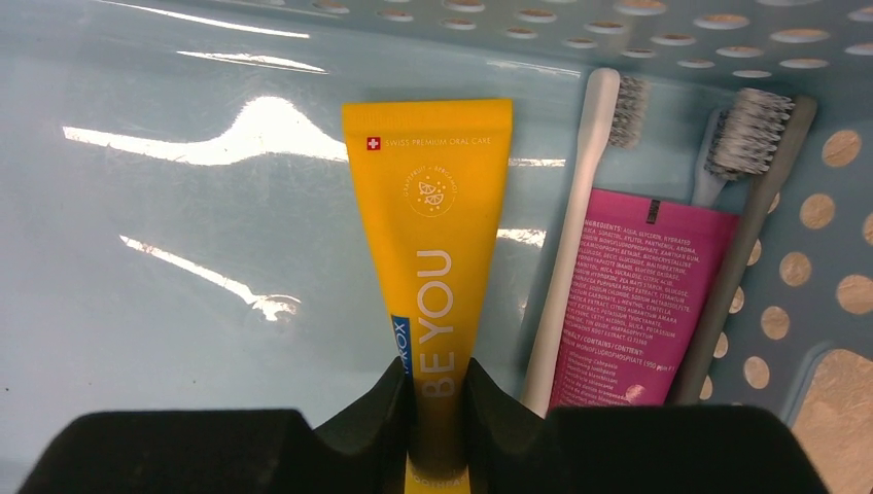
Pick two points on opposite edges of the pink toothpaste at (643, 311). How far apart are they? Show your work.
True span ≈ 3.7 cm
Edges: (570, 296), (695, 322)
Span in pixels = sqrt((695 - 570)^2 + (322 - 296)^2) = 128 px
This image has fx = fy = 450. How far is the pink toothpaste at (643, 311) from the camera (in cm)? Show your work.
Depth = focal length * true span / span in pixels = 450 * 3.7 / 128 = 13.0 cm
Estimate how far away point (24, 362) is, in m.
0.149
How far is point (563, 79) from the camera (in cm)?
12.7
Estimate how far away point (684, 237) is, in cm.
13.0
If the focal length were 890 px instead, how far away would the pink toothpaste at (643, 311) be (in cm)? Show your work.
Depth = focal length * true span / span in pixels = 890 * 3.7 / 128 = 25.7 cm
